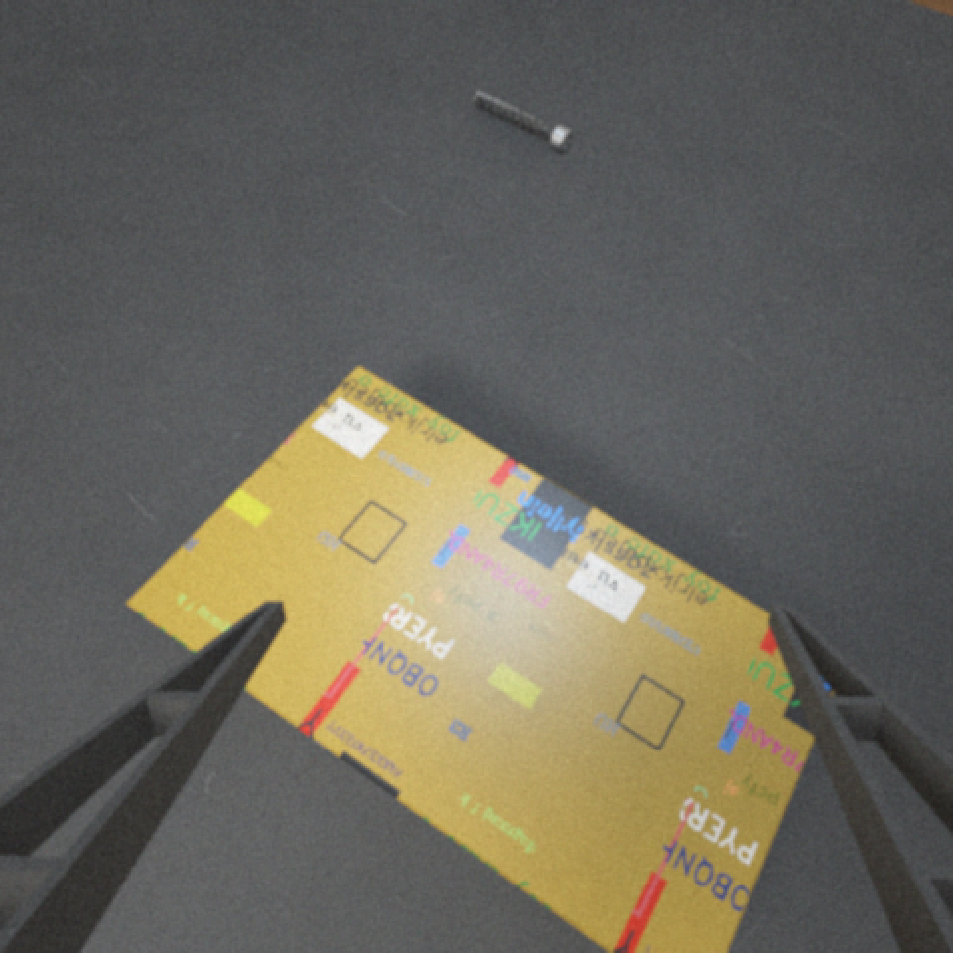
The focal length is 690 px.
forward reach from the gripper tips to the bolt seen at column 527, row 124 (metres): 0.272
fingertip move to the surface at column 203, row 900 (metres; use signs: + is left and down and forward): [0.097, 0.109, 0.017]
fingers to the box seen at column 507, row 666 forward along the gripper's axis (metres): 0.043
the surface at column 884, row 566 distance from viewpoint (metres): 0.267
